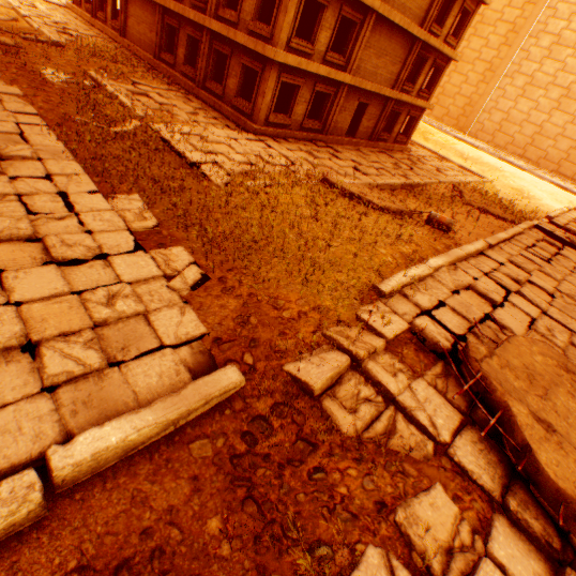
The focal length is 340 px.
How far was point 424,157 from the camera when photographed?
26874 mm

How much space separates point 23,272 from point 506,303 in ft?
35.4

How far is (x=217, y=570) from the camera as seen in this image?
3.60 meters

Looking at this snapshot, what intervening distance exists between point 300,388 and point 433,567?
2.58 metres

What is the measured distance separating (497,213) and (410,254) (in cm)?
1244

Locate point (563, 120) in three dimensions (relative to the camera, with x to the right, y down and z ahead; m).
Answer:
(30.36, -18.52, 37.93)

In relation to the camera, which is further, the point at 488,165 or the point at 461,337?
the point at 488,165

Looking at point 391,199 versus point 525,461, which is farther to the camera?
point 391,199

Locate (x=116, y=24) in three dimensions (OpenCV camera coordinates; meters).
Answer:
(-11.74, -18.02, 22.81)

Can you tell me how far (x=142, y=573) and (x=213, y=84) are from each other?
1941 centimetres

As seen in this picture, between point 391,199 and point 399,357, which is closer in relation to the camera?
point 399,357

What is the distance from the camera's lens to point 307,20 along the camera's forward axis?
18.3 meters

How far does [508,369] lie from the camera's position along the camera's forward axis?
585 cm

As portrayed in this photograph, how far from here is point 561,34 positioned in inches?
1435

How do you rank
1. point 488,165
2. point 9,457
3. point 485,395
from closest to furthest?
point 9,457, point 485,395, point 488,165

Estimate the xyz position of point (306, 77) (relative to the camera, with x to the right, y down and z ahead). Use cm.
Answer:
(87, -996, 1601)

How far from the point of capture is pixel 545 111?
127 ft

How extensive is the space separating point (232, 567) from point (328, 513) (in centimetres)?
113

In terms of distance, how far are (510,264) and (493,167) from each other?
23.3 metres

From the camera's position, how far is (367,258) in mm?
7977

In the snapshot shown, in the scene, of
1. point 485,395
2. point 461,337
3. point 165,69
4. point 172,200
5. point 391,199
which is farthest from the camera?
point 165,69

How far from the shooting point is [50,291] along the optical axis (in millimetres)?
5462

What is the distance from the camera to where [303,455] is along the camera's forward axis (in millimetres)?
4707
